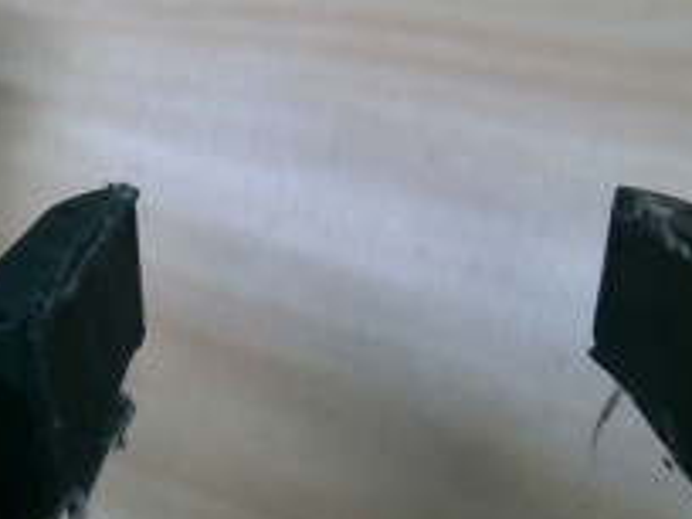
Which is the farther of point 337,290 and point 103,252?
point 337,290

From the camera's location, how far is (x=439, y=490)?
0.426 feet

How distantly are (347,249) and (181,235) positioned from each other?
0.110 ft

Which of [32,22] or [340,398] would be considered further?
[32,22]

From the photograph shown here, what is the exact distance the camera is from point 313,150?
154 mm

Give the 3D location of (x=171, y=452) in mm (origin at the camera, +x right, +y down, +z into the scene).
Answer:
(-31, 34, 132)

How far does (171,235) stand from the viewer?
0.483 feet

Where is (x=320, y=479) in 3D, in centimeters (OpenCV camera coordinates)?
(-0.5, 3.8, 13.1)

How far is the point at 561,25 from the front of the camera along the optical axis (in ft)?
0.540

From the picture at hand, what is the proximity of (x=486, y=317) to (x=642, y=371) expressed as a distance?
4.9 centimetres

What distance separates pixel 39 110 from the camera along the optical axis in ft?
0.519

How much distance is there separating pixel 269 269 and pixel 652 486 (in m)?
0.078

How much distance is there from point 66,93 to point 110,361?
0.307ft

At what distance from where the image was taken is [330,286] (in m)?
0.143

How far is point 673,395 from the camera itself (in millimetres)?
87

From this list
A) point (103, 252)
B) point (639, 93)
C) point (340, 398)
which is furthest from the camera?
point (639, 93)

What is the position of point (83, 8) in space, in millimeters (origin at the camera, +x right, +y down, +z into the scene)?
(-62, -60, 168)

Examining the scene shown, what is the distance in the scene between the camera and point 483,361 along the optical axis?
0.452 feet

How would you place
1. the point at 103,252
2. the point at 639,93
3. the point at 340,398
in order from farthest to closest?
the point at 639,93 → the point at 340,398 → the point at 103,252

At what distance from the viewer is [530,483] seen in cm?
13.0

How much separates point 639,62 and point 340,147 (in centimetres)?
6.8

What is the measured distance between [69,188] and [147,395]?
0.048 metres
